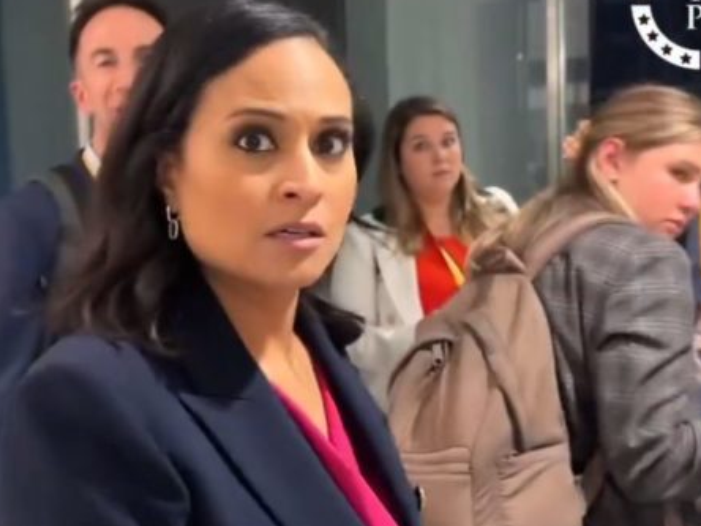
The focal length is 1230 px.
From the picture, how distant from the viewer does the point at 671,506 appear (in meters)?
1.79

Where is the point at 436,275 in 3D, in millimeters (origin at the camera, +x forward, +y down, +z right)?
(2916, 30, 203)

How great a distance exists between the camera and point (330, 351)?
1.04 m

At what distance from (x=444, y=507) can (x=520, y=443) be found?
14 centimetres

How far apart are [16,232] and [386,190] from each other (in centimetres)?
152

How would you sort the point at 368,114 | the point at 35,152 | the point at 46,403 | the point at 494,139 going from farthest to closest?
the point at 494,139 > the point at 35,152 > the point at 368,114 > the point at 46,403

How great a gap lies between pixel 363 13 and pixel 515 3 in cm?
61

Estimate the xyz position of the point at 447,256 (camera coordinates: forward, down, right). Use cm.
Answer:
(296, -2, 23)

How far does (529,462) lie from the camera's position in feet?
5.52

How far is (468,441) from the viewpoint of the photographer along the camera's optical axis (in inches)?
66.5

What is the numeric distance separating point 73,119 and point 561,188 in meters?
1.32

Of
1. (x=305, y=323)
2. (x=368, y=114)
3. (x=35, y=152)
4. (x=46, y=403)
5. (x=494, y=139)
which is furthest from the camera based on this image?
(x=494, y=139)

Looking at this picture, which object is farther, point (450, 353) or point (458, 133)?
point (458, 133)

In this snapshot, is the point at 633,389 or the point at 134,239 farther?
the point at 633,389

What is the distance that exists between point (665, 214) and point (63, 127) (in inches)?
58.9

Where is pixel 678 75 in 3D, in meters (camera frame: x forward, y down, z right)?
(2.98, -0.45, 0.79)

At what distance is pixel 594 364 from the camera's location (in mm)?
1733

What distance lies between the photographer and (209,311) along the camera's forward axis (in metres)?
0.91

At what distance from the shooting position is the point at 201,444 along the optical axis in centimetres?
83

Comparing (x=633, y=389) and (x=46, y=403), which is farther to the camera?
(x=633, y=389)

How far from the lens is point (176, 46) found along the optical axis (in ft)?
2.97

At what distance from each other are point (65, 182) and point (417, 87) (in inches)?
107

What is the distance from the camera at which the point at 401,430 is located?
1.76 m
